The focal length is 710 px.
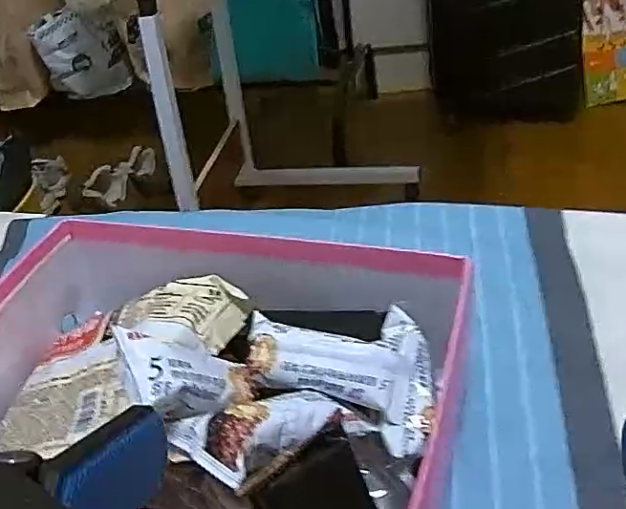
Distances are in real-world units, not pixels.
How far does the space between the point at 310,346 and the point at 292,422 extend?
0.065 meters

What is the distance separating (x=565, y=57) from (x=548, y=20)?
4.18 inches

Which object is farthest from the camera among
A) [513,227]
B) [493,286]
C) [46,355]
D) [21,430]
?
[513,227]

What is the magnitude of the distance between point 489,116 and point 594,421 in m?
1.369

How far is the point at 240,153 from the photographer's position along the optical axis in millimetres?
1447

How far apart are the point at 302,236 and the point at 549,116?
1.215 meters

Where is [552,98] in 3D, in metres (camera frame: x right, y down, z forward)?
(0.563, -0.371, 1.594)

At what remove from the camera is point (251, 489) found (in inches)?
11.38

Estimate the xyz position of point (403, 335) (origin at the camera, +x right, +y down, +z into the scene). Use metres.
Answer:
(0.047, 0.042, 0.365)

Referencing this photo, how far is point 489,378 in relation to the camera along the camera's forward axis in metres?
0.460

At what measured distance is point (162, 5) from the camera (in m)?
1.490

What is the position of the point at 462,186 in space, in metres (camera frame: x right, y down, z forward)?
(0.309, -0.142, 1.462)

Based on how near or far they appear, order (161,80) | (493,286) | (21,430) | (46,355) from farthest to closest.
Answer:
(161,80) > (493,286) > (46,355) > (21,430)

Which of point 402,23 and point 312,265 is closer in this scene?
point 312,265

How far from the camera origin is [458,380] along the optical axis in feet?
1.249

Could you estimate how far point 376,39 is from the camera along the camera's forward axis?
5.815 ft

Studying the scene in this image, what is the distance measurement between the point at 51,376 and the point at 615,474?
34.3 cm

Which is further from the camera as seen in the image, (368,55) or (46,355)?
(368,55)

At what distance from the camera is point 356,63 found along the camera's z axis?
1.612 m

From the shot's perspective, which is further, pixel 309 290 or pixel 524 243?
pixel 524 243

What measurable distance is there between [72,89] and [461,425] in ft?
4.897

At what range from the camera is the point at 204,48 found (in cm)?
154.7

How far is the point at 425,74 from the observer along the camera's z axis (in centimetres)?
181.0
